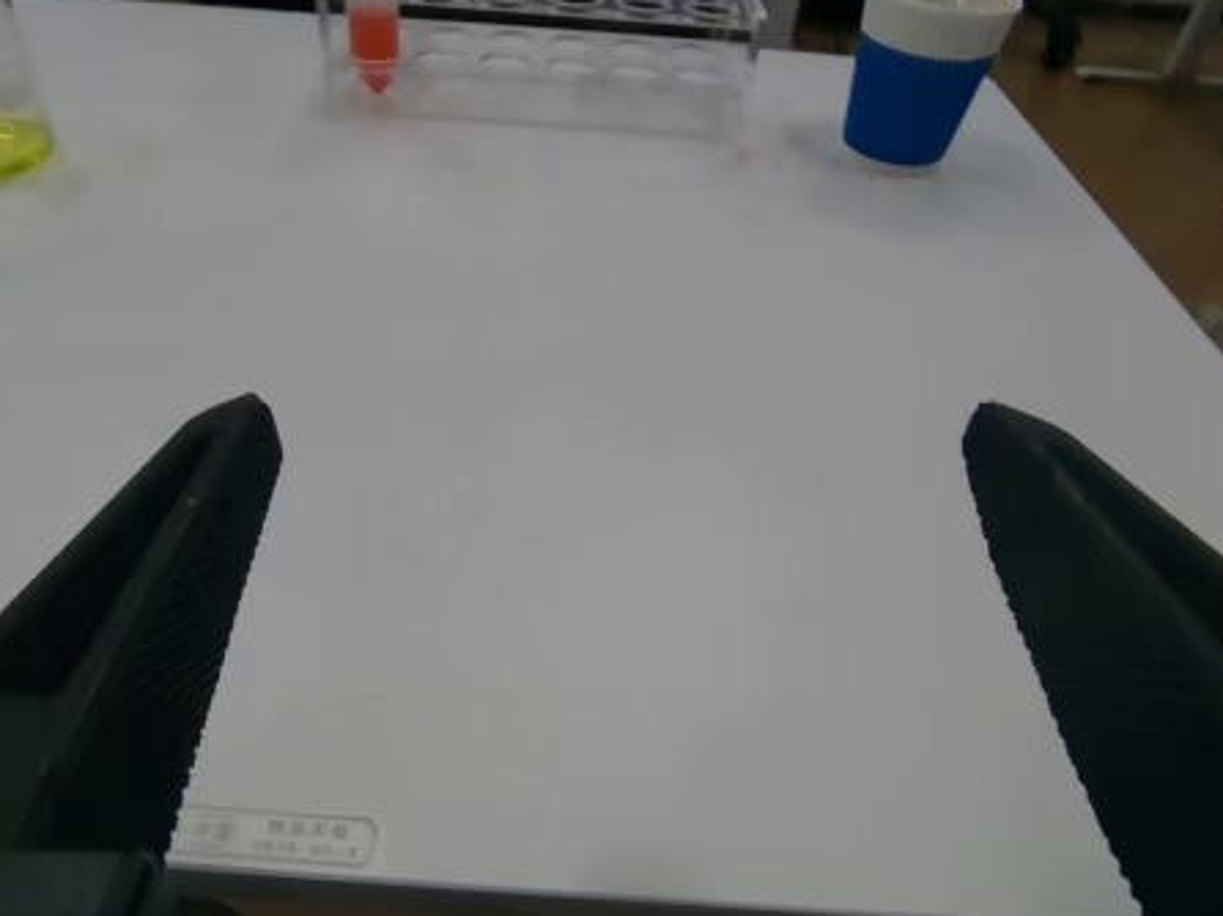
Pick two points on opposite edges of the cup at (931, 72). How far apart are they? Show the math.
True size ≈ 6.2 cm
Edge pixels: (858, 60), (980, 80)
Size in the image = √((980 - 858)² + (80 - 60)²) = 124 px
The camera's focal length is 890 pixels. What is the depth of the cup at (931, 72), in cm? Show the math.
Distance from the camera = focal length × true size / size in the image = 890 × 6.2 / 124 = 44.5 cm
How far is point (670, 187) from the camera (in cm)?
47.1
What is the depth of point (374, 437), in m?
0.32
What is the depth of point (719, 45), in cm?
58.4
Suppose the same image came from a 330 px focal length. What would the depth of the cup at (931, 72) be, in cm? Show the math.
Distance from the camera = focal length × true size / size in the image = 330 × 6.2 / 124 = 16.5 cm
